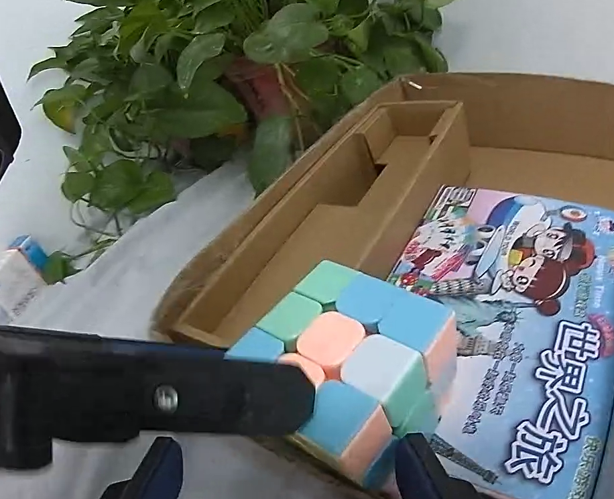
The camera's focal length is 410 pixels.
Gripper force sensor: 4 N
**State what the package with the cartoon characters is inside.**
The cardboard box

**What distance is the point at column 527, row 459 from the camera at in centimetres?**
approx. 10.1 cm

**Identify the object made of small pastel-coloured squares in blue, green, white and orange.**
It is a puzzle cube.

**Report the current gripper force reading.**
The gripper force reading is 4 N.

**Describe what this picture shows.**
A dark gripper is near a pastel puzzle cube at the edge of a cardboard box holding a colourful illustrated package, with a leafy green plant behind.

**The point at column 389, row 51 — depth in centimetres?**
approx. 33.9 cm

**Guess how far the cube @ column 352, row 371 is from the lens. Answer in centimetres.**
approx. 10.1 cm

